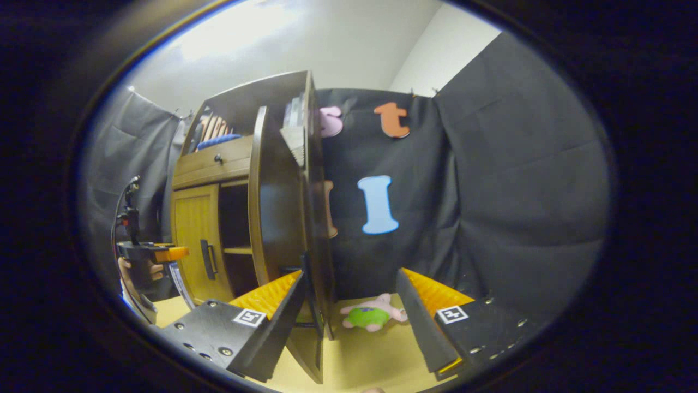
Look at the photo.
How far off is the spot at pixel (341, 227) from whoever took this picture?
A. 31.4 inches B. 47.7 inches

A. 31.4 inches

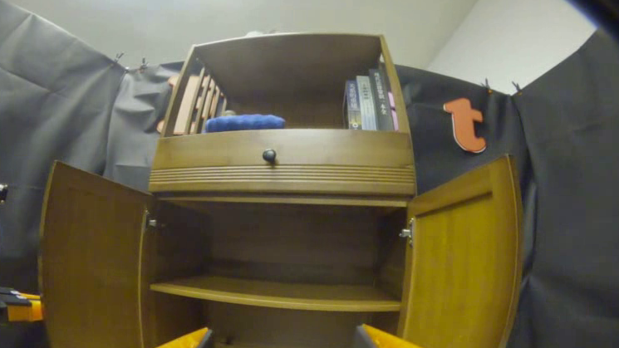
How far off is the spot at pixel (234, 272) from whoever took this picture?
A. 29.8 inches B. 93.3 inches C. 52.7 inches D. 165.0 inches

A. 29.8 inches

